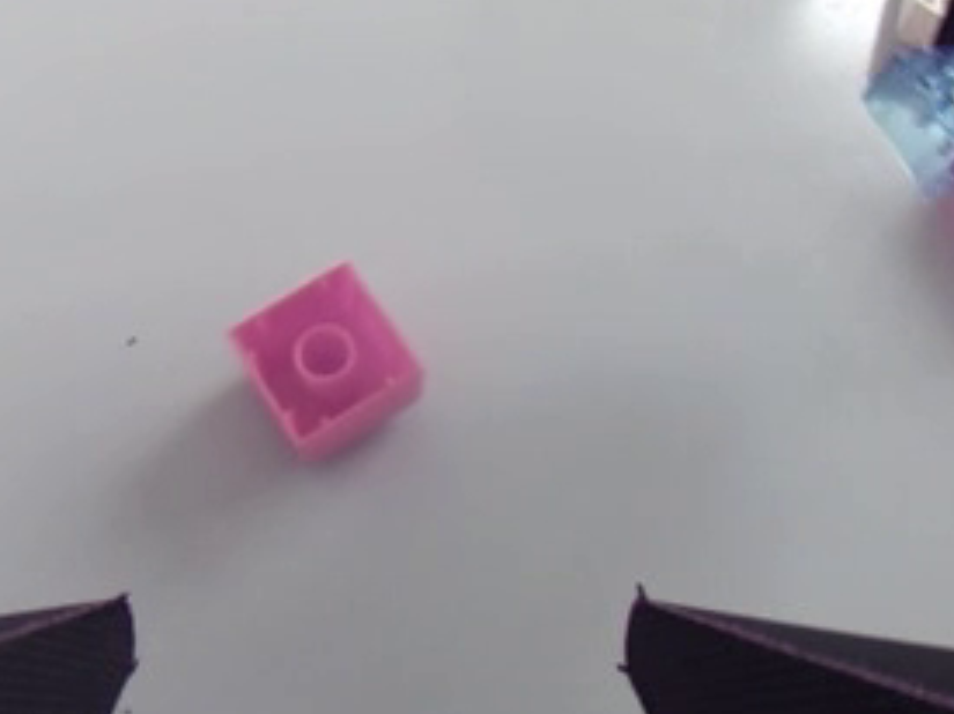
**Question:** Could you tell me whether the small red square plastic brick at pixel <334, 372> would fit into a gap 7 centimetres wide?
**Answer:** yes

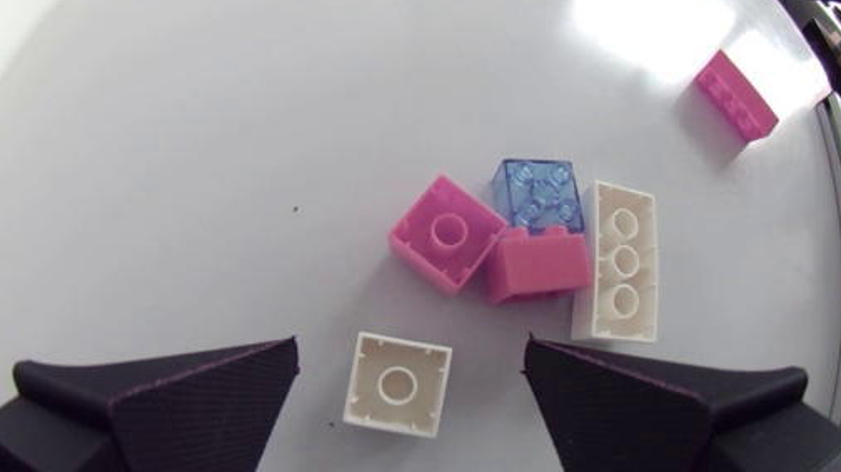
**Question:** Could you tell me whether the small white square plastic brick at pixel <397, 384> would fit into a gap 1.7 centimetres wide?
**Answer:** no

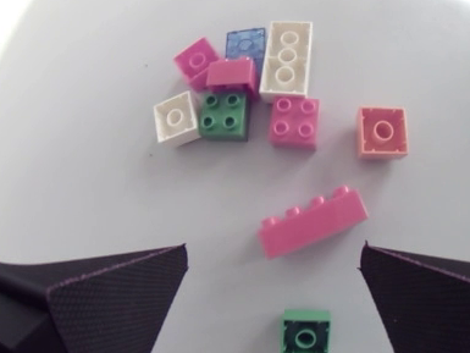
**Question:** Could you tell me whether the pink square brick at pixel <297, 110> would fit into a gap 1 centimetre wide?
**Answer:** no

